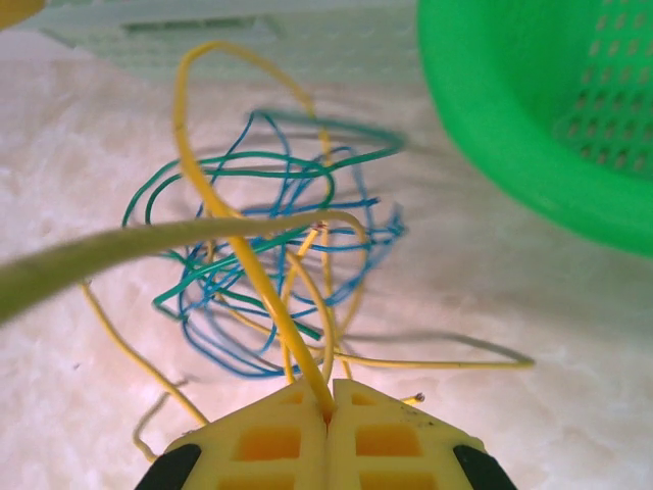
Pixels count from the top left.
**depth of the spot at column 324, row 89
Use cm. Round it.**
23 cm

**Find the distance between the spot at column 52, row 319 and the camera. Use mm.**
289 mm

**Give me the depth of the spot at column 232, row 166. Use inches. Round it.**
10 in

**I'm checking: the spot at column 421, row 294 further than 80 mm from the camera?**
Yes

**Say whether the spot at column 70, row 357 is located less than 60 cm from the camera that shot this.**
Yes

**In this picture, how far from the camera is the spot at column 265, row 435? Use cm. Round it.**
7 cm

